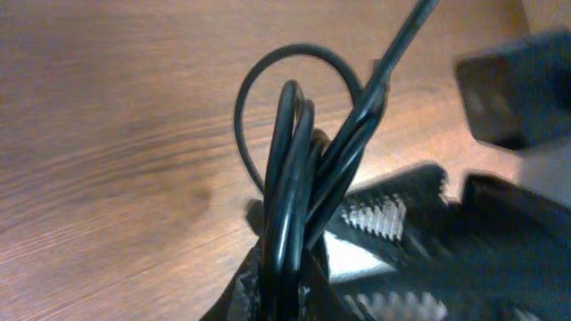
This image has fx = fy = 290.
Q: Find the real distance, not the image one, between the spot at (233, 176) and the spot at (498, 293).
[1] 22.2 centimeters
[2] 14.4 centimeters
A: 1
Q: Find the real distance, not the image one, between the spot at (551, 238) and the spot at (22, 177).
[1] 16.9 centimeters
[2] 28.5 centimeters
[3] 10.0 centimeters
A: 2
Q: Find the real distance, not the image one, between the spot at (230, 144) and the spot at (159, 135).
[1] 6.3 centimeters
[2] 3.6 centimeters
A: 1
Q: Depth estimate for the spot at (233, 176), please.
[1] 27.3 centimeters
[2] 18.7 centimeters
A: 1
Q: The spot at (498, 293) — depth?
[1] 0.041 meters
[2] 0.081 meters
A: 2
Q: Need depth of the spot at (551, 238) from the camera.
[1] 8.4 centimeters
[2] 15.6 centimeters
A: 1
